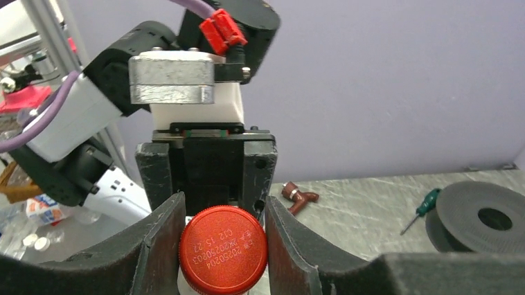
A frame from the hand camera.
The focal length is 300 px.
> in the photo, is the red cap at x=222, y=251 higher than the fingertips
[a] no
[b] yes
a
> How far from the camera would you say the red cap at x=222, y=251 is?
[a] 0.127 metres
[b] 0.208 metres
a
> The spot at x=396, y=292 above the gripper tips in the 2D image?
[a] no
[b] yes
a
